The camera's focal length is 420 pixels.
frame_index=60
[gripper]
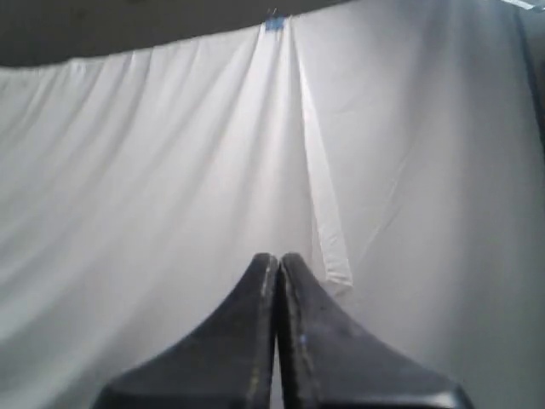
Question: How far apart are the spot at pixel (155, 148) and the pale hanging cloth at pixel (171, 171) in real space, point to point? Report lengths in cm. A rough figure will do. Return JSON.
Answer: {"value_cm": 8}

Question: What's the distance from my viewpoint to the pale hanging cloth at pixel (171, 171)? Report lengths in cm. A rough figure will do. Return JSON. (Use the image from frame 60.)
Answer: {"value_cm": 116}

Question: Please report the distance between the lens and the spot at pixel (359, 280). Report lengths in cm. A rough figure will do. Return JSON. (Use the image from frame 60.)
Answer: {"value_cm": 109}

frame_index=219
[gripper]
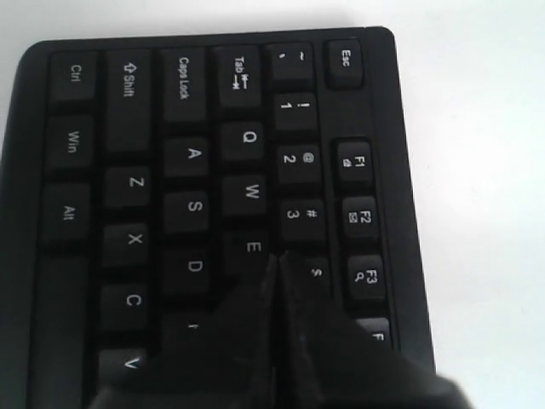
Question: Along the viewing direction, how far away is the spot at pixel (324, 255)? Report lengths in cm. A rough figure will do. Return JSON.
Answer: {"value_cm": 14}

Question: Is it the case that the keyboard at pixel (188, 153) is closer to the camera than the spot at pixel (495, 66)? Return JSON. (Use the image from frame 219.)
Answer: {"value": true}

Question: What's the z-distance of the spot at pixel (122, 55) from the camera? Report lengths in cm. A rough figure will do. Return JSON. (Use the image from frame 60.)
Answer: {"value_cm": 120}

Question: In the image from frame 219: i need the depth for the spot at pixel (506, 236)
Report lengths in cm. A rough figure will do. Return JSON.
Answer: {"value_cm": 16}

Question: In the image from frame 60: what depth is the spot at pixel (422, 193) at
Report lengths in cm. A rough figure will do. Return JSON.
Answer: {"value_cm": 108}

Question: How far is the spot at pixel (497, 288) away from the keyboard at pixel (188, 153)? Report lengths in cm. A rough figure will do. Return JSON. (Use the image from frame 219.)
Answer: {"value_cm": 12}

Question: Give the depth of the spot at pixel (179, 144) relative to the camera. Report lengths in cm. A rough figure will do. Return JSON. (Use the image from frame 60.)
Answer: {"value_cm": 117}

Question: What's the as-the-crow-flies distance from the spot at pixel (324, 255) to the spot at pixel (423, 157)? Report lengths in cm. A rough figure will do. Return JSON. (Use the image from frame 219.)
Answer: {"value_cm": 6}

